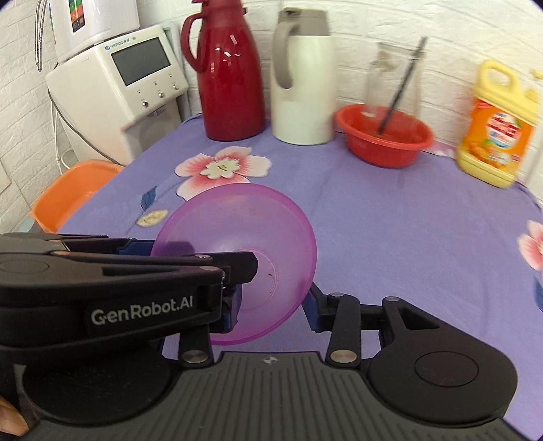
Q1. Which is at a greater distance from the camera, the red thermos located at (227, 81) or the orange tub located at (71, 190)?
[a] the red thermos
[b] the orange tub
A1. b

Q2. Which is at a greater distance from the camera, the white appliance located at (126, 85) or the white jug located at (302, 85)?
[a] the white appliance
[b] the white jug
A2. a

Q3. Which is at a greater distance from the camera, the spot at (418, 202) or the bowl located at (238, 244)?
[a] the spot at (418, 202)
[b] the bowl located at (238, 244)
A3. a

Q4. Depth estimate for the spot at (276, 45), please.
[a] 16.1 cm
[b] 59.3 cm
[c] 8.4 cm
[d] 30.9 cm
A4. d

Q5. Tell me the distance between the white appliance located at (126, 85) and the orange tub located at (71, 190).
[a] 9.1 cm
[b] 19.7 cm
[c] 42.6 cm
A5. c

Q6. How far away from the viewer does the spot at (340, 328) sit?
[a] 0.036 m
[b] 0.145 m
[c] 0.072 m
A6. c

